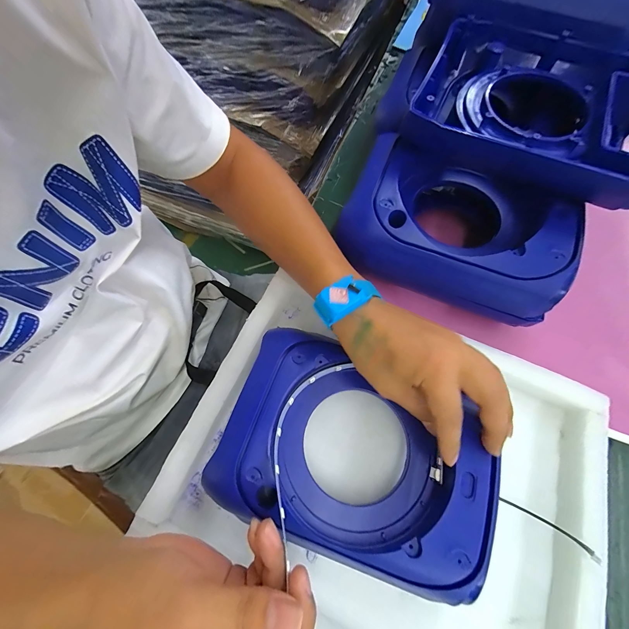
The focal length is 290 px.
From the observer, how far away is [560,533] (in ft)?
0.791

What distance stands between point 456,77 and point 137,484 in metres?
0.657

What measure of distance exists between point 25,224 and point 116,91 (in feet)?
0.374

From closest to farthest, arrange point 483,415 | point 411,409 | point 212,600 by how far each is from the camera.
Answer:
1. point 212,600
2. point 483,415
3. point 411,409

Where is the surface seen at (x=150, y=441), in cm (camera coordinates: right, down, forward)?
(-22.6, 17.5, 39.7)

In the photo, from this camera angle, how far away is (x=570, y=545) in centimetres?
23.7

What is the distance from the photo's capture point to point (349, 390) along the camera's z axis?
281 mm

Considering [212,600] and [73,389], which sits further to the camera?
[73,389]

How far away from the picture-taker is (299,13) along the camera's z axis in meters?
0.570

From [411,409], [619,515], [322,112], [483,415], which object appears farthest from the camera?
[322,112]

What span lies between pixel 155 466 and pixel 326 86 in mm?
847

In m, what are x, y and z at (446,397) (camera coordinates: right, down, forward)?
(0.091, 0.057, 0.199)

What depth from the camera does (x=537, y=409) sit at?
292 mm

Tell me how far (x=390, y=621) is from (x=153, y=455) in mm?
326

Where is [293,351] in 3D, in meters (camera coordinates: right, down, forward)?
(-0.019, 0.034, 0.262)

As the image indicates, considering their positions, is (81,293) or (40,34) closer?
(40,34)

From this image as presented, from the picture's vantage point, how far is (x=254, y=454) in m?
0.229

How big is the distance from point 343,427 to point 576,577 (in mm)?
214

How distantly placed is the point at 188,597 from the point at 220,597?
17 mm

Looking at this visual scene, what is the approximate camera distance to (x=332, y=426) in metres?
0.279

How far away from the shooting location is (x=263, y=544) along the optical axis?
18.0 cm

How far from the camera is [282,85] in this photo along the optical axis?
26.83 inches

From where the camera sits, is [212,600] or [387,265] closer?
[212,600]
